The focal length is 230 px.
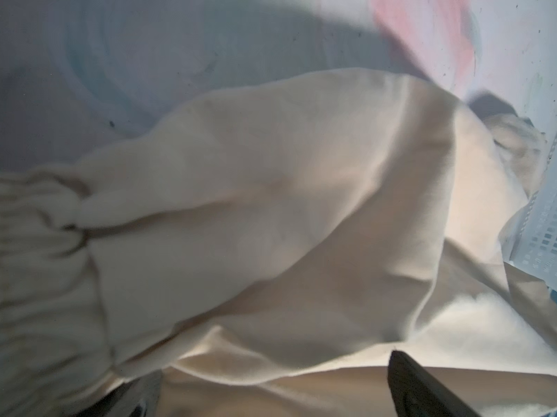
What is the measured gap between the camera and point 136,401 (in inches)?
2.80

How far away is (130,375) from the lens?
0.260 ft

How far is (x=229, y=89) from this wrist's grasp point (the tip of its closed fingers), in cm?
10.4

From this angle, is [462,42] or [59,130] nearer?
[59,130]

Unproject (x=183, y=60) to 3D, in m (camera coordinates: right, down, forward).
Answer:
(-0.034, -0.049, 0.088)

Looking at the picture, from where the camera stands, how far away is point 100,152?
78mm

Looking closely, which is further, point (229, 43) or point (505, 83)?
point (505, 83)

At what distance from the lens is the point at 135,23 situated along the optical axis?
0.256 ft

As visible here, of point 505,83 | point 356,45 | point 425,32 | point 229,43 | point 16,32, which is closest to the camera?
point 16,32

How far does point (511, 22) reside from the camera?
8.68 inches

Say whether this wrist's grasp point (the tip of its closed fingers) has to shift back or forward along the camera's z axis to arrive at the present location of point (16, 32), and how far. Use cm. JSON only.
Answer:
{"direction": "back", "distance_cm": 2.5}

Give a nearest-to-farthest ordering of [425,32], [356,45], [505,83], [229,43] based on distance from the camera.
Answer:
1. [229,43]
2. [356,45]
3. [425,32]
4. [505,83]

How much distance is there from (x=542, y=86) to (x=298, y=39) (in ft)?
1.237

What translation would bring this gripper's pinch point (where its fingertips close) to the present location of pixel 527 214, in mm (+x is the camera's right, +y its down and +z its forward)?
(451, -47, 342)

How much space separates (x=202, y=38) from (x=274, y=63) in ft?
0.103

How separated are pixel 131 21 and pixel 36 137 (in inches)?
1.74

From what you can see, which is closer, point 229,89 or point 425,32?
point 229,89

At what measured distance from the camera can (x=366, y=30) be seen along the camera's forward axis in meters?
0.131

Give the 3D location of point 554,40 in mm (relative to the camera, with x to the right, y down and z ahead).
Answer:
(310, -176, 287)

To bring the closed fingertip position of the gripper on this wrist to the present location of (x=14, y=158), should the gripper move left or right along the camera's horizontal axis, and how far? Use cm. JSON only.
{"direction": "left", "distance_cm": 7.5}

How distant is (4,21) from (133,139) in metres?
0.037

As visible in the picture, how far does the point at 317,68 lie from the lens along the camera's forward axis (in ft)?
0.391

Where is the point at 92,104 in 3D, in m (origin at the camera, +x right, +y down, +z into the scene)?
(-0.059, -0.031, 0.076)

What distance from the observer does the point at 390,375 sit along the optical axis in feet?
0.292

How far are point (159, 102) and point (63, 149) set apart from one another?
33 mm

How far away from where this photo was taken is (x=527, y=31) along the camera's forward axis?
0.797 ft

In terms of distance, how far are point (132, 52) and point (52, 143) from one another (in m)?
0.037
